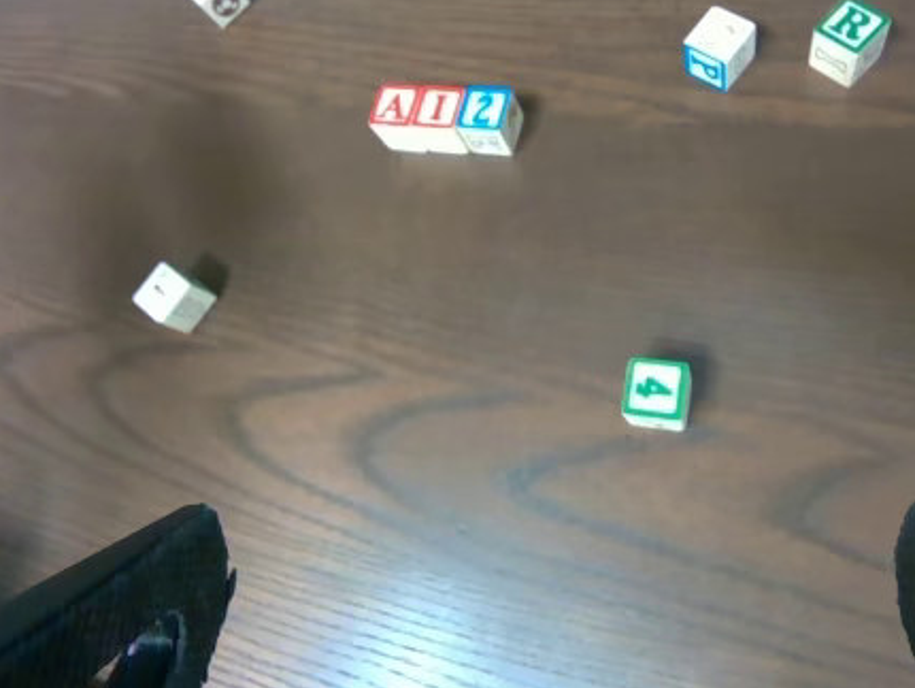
the block at (x=847, y=33) L/R of the jaws = Right
TCP approach offset of the cube at (x=658, y=378) = 22.2 cm
TCP advance needed to reach the block at (x=847, y=33) = 33.2 cm
the cube at (x=658, y=378) left or right of hand = Right
